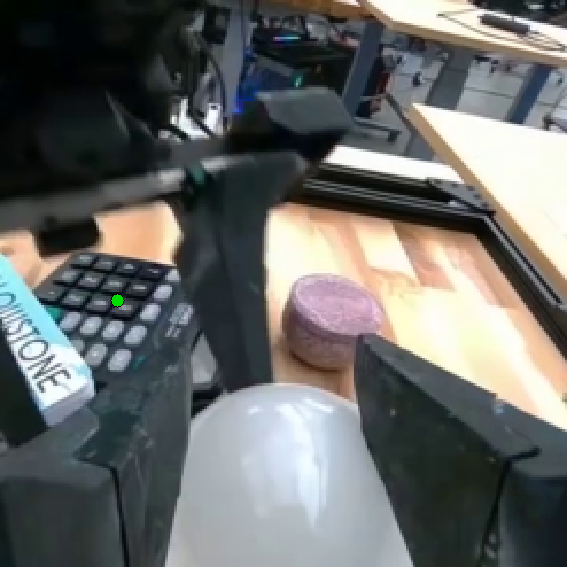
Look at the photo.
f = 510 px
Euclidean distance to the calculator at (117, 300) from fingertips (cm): 17
